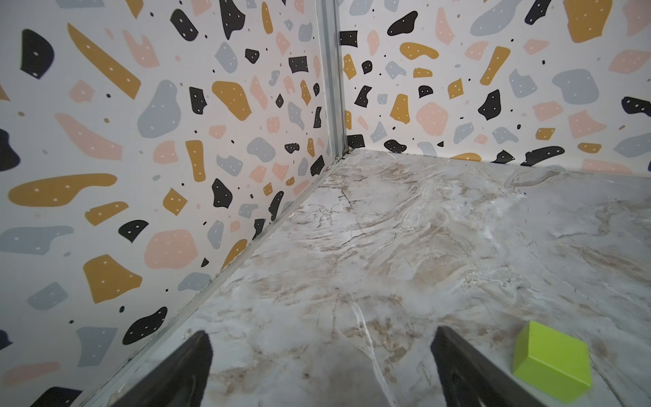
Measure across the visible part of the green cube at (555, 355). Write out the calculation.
Real size ≈ 3.9 cm
Edge pixels: (542, 390), (565, 334)
Apparent size = sqrt((565 - 542)^2 + (390 - 334)^2) = 61 px
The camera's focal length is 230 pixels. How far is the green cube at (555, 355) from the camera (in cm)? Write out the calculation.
Depth = focal length * real size / apparent size = 230 * 3.9 / 61 = 14.7 cm
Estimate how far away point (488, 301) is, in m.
0.21
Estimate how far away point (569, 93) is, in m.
0.34
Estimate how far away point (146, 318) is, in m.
0.28
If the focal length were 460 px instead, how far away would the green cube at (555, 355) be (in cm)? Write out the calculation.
Depth = focal length * real size / apparent size = 460 * 3.9 / 61 = 29.4 cm
